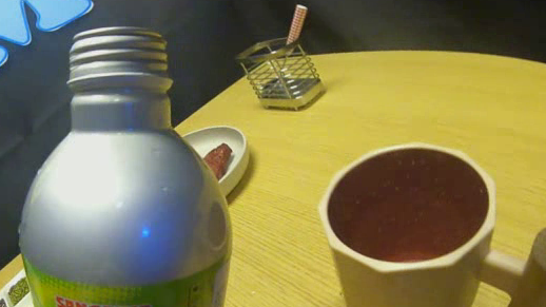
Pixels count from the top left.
Between the wooden table near (400, 96) and the beige cup near (405, 265), the nearer to the camera turns out to be the beige cup.
The small oval dish near (220, 154) sits 44.9 cm from the camera.
The nearer to the camera, of the spot at pixel (51, 33) and the spot at pixel (390, 94), is the spot at pixel (390, 94).
The silver bottle near (125, 233) appears at a camera distance of 7.0 cm.
The distance between the lens and the spot at pixel (153, 246) is 7.3 cm.
